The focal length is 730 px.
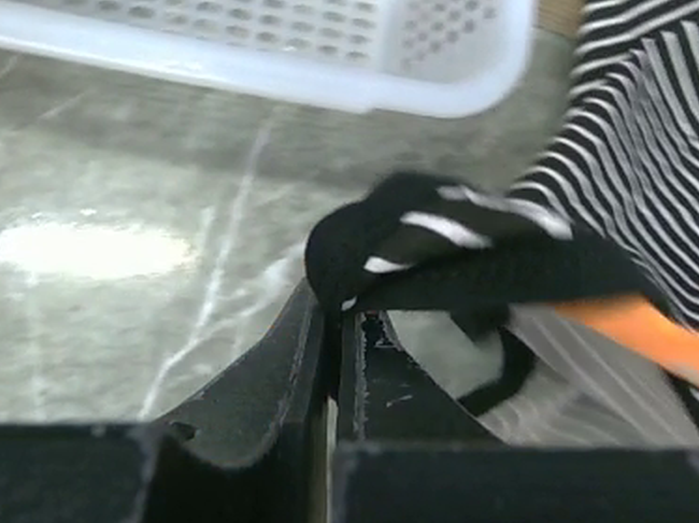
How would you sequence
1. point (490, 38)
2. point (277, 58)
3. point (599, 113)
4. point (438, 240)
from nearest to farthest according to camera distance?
point (438, 240) < point (277, 58) < point (490, 38) < point (599, 113)

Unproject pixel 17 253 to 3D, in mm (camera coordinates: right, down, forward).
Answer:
(-153, -4, 341)

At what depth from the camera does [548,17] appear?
0.396 m

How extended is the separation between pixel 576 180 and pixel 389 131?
106 millimetres

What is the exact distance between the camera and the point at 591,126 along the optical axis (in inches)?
13.05

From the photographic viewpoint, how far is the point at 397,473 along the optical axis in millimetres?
33

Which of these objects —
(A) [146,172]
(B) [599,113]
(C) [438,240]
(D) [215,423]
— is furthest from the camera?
(A) [146,172]

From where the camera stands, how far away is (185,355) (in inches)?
13.85

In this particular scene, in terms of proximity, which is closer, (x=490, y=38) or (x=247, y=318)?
(x=490, y=38)

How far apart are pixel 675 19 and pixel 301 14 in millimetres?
188

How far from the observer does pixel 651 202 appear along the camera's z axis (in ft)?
1.118

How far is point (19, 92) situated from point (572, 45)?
0.975ft

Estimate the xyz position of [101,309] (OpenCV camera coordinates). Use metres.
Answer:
(-0.115, 0.022, 0.346)

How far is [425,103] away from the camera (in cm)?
27.8

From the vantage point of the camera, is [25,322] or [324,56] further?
[324,56]

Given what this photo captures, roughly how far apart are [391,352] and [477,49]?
22.7 centimetres

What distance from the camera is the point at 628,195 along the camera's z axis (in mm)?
336

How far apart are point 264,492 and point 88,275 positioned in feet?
1.043

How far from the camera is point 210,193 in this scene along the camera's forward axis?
0.362m

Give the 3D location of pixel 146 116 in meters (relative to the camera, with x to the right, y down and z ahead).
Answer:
(-0.100, -0.072, 0.359)

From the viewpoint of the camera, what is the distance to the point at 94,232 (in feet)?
1.145

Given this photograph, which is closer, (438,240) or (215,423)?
(215,423)

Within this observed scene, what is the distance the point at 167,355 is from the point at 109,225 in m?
0.068
